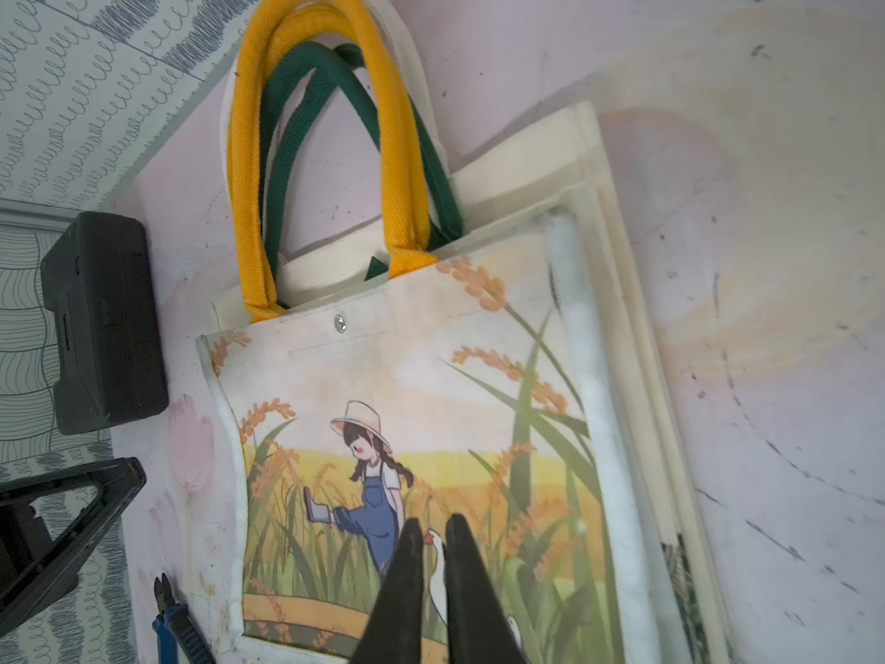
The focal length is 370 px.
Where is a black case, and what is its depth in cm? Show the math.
Position in the image: (111, 389)
Endpoints: (85, 212), (114, 424)
Span in the image = √((114 - 85)² + (424 - 212)²) = 214 px
True span ≈ 22.7 cm
Depth = focal length × true span / span in the image = 370 × 22.7 / 214 = 39.2 cm
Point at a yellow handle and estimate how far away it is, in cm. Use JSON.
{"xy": [277, 29], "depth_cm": 23.2}
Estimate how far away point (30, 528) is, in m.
0.191
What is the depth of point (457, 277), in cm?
18.7
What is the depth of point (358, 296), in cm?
23.3
